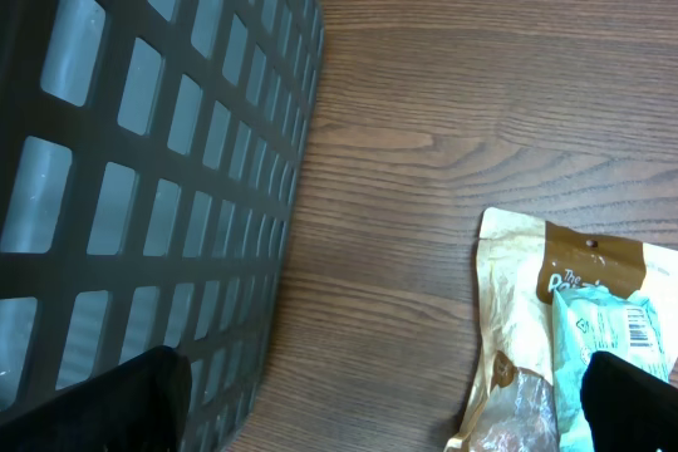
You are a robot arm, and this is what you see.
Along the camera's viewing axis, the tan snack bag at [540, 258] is 27.2 cm out.
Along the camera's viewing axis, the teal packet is 24.6 cm out.
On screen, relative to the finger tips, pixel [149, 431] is lower.
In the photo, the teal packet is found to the right of the gripper.
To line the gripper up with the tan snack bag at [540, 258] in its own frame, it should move 10.9 cm to the right and 6.6 cm down.
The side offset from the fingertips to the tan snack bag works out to 10.9 cm to the right.
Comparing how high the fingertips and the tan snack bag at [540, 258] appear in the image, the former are lower.
